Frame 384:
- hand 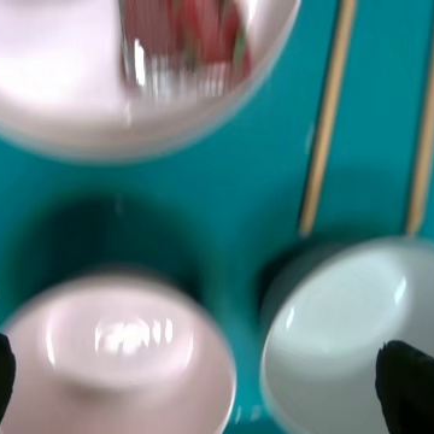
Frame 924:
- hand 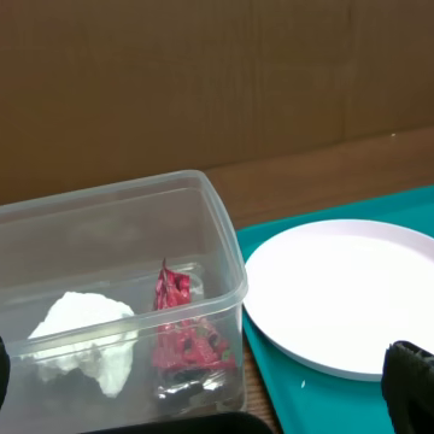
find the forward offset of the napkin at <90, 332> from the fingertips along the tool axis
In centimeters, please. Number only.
8.3
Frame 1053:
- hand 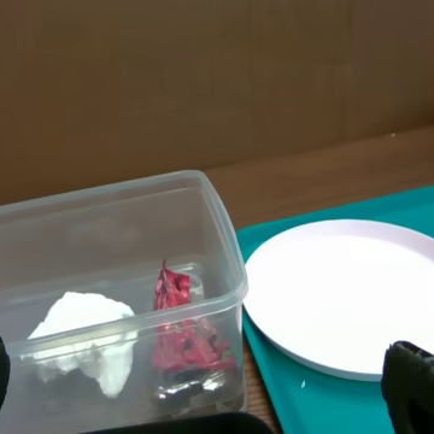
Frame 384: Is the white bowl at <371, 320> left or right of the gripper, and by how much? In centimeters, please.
right 10.6
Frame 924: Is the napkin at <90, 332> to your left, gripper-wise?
Yep
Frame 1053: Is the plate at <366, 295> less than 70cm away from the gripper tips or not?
Yep
